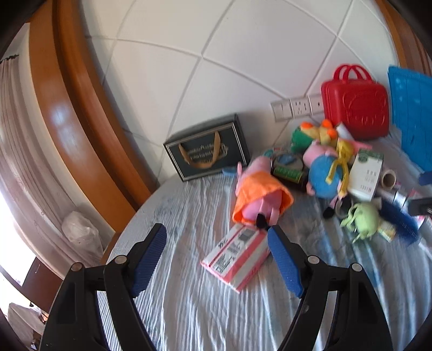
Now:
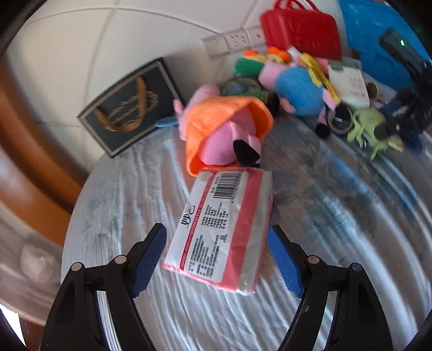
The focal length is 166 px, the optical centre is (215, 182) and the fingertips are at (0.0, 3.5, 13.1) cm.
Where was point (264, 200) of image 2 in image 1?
[261, 249]
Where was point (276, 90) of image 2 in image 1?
[309, 173]
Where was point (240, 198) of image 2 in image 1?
[249, 243]
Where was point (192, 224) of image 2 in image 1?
[223, 247]
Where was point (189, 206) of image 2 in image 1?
[225, 239]
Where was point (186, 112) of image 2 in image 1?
[242, 177]
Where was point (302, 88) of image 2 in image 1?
[323, 179]
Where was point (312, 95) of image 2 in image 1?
[329, 185]
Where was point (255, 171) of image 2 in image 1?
[263, 232]
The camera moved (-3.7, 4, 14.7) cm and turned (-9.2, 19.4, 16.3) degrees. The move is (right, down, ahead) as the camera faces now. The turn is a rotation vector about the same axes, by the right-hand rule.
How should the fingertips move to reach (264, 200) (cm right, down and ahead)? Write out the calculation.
In image 1: (261, 249)
Lens distortion: too large to triangulate
Estimated depth ≈ 14.5 cm
Right of the camera = (x − centre x) × depth / focal length = (264 − 215) × 14.5 / 166 = 4.3 cm
Down from the camera = (y − centre y) × depth / focal length = (200 − 182) × 14.5 / 166 = 1.6 cm
Offset = (right, down, depth) − fingertips = (4.3, 1.6, 14.5) − (0.0, 3.5, 13.1) = (4.3, -1.9, 1.4) cm
Between the fingers? no
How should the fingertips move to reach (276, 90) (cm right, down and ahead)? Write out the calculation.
In image 1: (309, 173)
Lens distortion: too large to triangulate
Estimated depth ≈ 25.4 cm
Right of the camera ≈ 11.1 cm
Down from the camera ≈ -16.8 cm
Offset = (right, down, depth) − fingertips = (11.1, -16.8, 25.4) − (0.0, 3.5, 13.1) = (11.1, -20.3, 12.3) cm
Between the fingers? no
